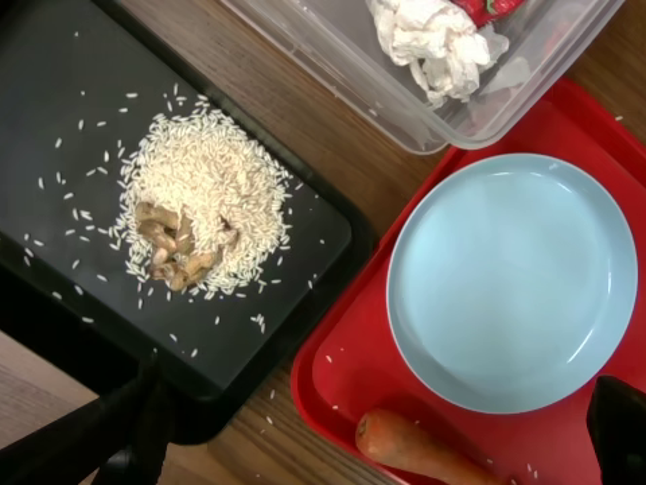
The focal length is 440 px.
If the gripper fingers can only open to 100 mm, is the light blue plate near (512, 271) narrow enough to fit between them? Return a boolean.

False

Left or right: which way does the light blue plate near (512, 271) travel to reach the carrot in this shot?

Left

